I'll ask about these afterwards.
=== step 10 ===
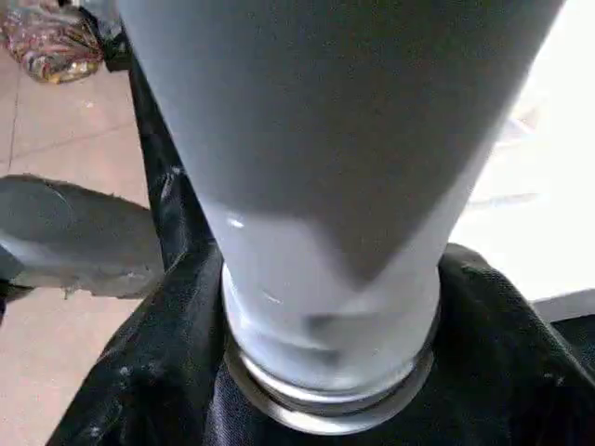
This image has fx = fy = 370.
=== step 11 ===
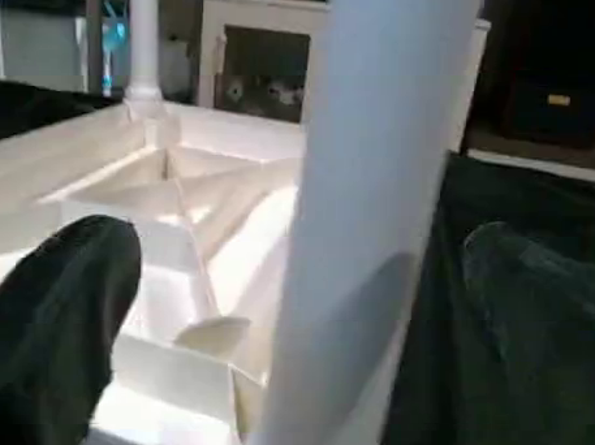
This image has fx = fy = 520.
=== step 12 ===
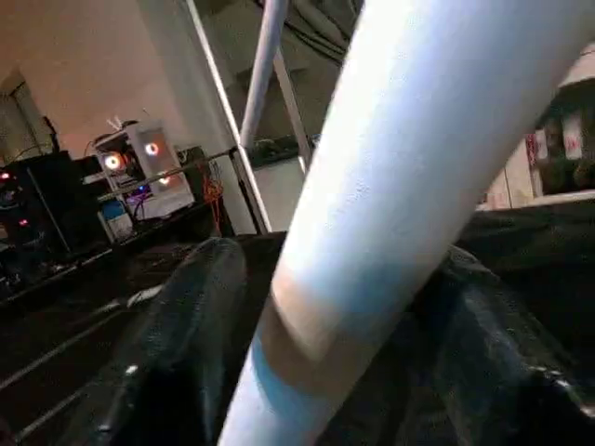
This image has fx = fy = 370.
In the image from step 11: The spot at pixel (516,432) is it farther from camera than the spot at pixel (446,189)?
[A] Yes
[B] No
B
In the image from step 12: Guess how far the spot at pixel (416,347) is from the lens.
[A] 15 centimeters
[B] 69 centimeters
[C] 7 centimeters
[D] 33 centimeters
D
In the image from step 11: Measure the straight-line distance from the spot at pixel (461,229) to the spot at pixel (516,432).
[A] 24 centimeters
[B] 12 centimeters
A
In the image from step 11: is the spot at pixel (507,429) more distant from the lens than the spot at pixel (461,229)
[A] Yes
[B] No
B
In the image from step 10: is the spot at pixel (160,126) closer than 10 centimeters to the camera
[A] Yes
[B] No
B
